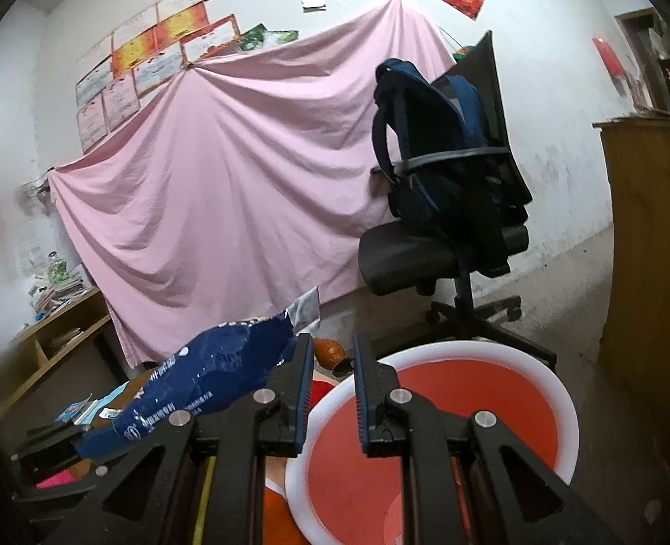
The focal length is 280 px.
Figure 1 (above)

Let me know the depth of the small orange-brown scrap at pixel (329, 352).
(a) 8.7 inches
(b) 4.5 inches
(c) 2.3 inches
(b)
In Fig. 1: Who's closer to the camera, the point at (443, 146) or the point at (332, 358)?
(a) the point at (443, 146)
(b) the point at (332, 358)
(b)
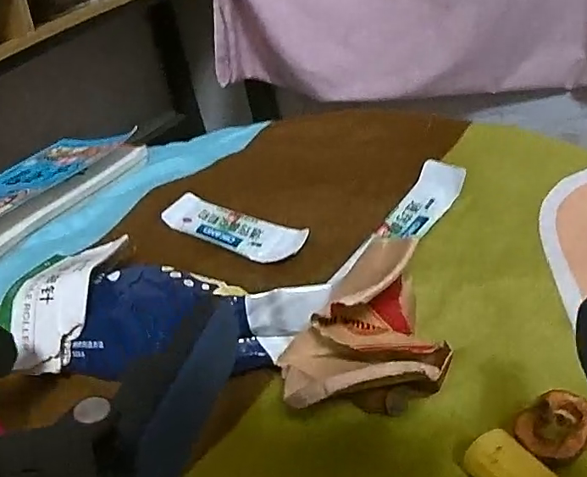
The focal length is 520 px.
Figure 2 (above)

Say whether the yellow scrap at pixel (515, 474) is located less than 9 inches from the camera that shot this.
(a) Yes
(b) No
(a)
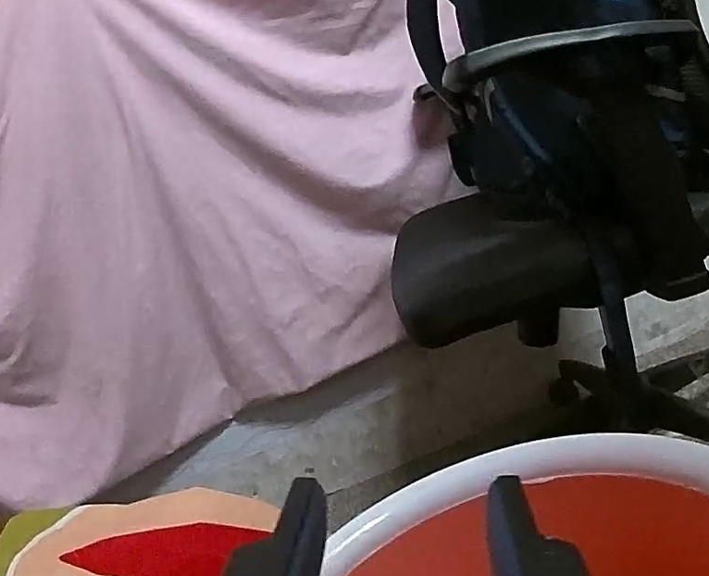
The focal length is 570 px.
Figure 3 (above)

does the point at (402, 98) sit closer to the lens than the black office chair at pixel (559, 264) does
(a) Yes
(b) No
(b)
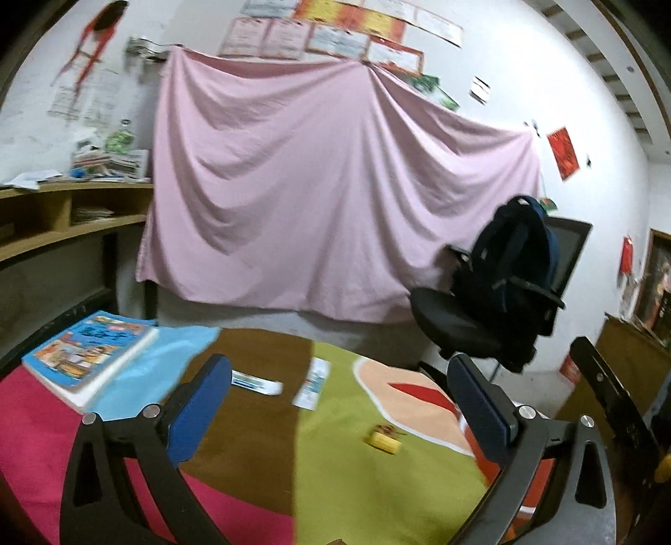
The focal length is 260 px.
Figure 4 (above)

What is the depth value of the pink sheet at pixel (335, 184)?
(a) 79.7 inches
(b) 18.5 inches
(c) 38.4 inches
(c)
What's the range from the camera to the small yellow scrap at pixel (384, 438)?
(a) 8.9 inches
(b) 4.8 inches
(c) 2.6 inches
(a)
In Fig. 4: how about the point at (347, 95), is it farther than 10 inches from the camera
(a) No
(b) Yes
(b)
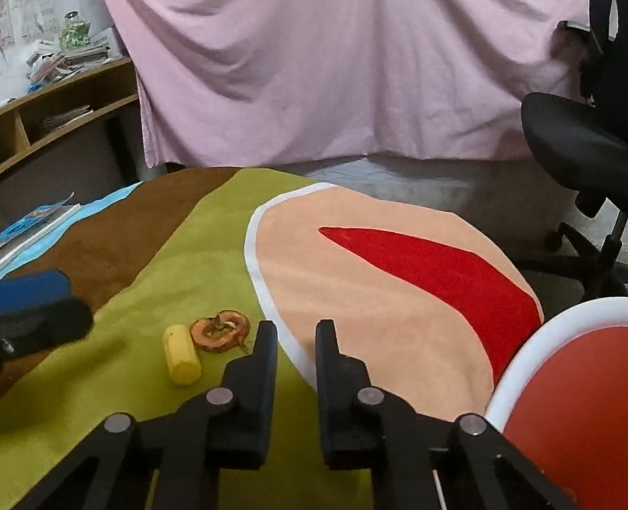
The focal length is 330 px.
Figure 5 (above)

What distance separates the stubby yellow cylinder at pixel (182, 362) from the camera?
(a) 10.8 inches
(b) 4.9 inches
(b)
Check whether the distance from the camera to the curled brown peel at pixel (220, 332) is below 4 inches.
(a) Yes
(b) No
(b)
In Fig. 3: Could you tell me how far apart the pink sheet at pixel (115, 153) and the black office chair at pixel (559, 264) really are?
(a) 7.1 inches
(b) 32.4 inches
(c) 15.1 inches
(b)
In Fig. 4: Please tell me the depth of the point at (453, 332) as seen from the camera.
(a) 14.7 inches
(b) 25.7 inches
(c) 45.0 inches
(b)
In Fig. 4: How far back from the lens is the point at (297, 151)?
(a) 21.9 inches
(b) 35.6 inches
(b)
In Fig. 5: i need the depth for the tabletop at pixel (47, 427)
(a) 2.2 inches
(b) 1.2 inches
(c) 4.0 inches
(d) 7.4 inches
(c)
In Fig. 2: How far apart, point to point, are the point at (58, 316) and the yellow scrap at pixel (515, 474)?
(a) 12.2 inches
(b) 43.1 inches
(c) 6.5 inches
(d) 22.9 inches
(c)
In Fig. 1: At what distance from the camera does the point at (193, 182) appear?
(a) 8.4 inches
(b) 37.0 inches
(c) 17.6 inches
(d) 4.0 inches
(b)
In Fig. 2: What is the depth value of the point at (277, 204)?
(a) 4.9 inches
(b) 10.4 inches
(b)
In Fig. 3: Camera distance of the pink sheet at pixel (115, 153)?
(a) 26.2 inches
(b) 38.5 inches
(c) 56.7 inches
(b)
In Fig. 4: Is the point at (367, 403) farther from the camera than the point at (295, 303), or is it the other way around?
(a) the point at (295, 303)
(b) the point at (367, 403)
(a)
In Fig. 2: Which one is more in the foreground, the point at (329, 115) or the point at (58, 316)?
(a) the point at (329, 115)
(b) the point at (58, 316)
(b)
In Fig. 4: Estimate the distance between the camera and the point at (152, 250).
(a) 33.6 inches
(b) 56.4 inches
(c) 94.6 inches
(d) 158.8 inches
(a)
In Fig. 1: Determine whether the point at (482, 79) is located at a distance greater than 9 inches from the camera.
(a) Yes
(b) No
(a)
